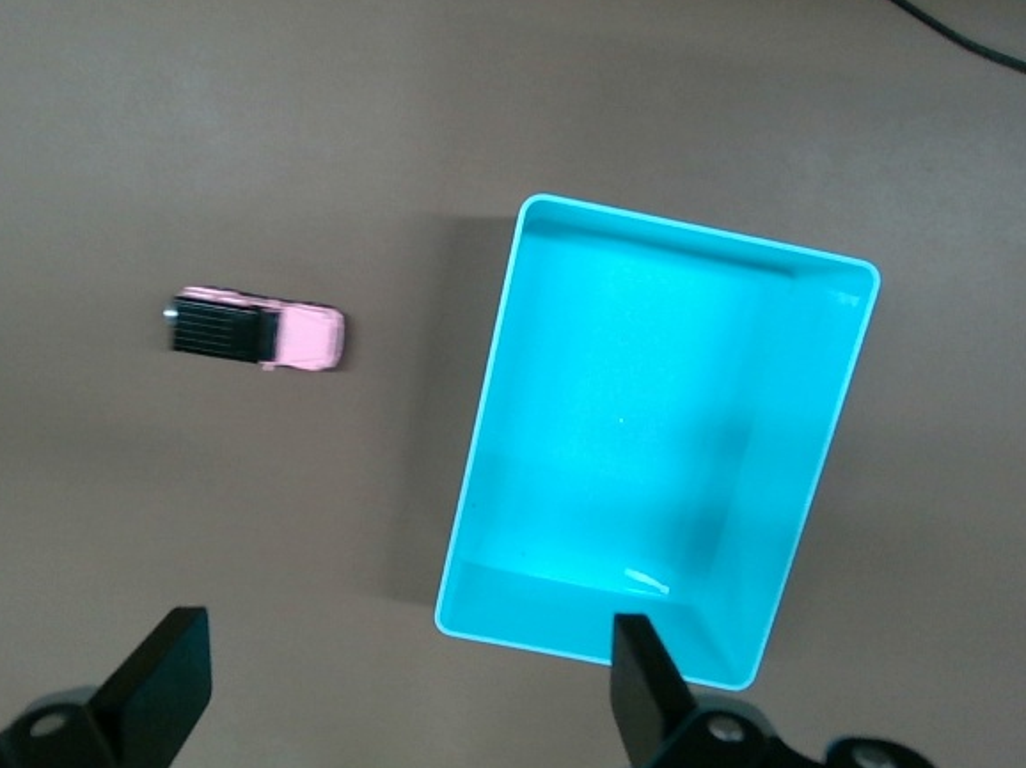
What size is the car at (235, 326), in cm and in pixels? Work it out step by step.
Physical size ≈ 14.6 cm
Edge pixels: (166, 315), (341, 345)
Size in the image = √((341 - 166)² + (345 - 315)²) = 178 px
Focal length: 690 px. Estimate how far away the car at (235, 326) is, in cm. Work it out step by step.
Distance from the camera = focal length · physical size / size in the image = 690 · 14.6 / 178 = 56.6 cm
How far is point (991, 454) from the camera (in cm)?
56.5
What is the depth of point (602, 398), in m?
0.568
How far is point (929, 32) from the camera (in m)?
0.510
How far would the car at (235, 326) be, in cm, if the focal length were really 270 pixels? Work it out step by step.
Distance from the camera = focal length · physical size / size in the image = 270 · 14.6 / 178 = 22.1 cm
